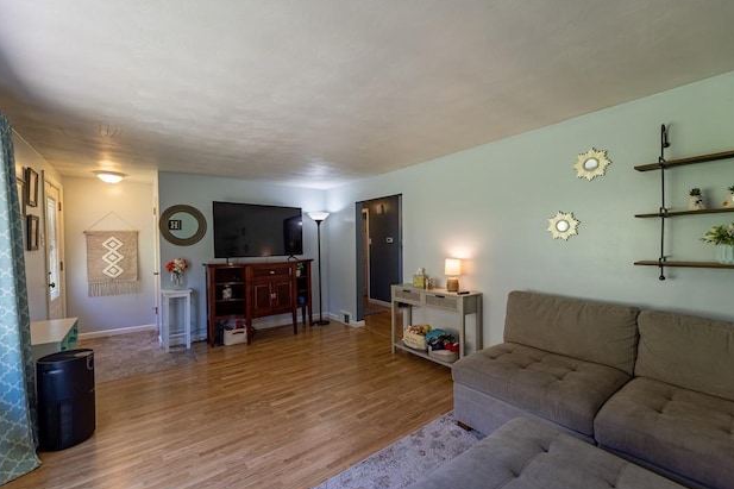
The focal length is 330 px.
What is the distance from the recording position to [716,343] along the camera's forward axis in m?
1.85

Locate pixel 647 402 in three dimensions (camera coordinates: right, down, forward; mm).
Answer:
(1486, 837, 1736)

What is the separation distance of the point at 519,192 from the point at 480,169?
0.50 meters

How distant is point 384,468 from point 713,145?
2.82m

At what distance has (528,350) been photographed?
2.54m

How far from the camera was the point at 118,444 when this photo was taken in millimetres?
2251

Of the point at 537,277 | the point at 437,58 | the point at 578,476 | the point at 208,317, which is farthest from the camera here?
the point at 208,317

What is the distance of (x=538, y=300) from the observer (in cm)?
271

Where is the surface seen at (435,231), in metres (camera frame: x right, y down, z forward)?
(0.80, -0.15, 3.84)

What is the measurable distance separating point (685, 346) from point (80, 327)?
21.6 ft

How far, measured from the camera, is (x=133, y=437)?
91.9 inches

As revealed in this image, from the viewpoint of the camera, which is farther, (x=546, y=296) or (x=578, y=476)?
(x=546, y=296)

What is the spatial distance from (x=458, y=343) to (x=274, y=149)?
276 cm

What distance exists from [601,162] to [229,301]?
14.7 ft

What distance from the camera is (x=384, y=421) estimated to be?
8.18 ft

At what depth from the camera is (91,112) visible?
2357 millimetres

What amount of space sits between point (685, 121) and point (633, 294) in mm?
1188

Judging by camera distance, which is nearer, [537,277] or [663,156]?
[663,156]

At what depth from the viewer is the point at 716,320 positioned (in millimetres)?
1960

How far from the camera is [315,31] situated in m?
1.49

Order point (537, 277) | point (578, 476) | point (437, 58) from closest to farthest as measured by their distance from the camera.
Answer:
point (578, 476) → point (437, 58) → point (537, 277)

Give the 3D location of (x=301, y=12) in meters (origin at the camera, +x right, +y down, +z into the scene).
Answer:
(-0.27, -0.96, 1.37)

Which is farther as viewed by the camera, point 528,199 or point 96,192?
point 96,192
